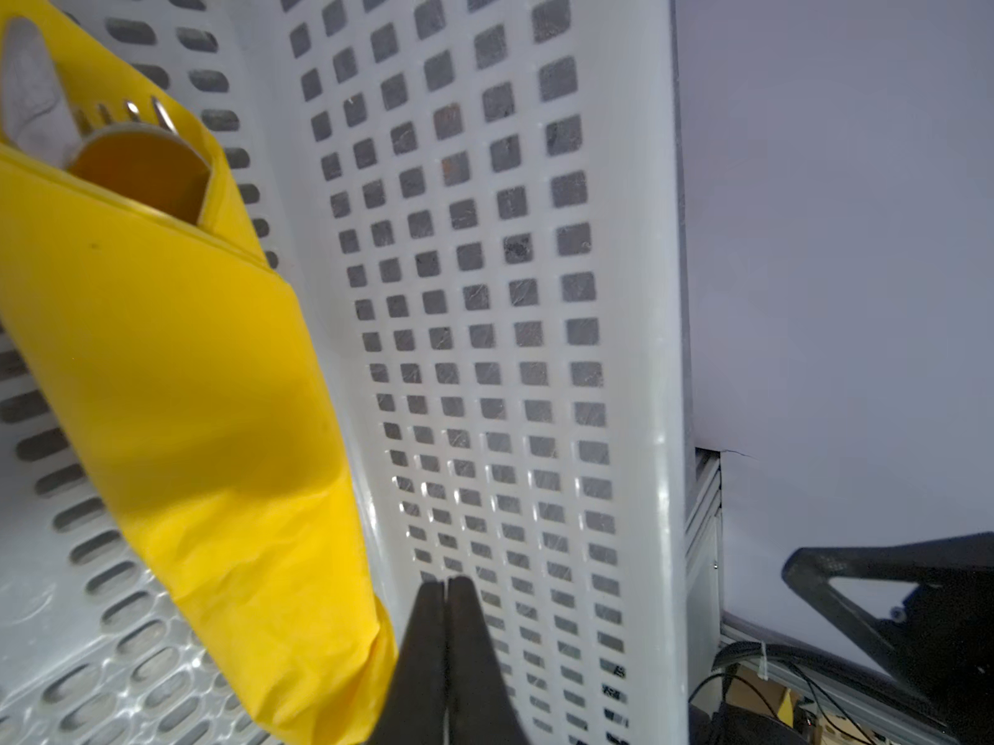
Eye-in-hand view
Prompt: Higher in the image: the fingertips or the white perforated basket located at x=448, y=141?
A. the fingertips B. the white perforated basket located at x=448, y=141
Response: B.

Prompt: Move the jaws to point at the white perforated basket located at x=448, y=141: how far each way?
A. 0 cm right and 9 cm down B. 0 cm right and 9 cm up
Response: B.

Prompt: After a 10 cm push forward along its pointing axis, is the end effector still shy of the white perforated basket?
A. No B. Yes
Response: A.

